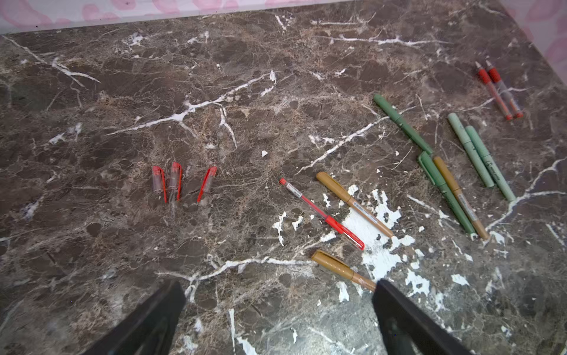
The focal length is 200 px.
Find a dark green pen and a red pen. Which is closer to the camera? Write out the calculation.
Dark green pen: at (424, 159), depth ≈ 33.6 cm
Red pen: at (329, 219), depth ≈ 28.4 cm
Depths: 28.4 < 33.6
Answer: red pen
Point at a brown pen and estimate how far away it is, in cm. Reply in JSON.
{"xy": [322, 258], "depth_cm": 26.6}
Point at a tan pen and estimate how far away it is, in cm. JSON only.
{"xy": [449, 179], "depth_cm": 32.9}
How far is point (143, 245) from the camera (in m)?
0.252
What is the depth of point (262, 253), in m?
0.268
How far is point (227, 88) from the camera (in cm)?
33.8
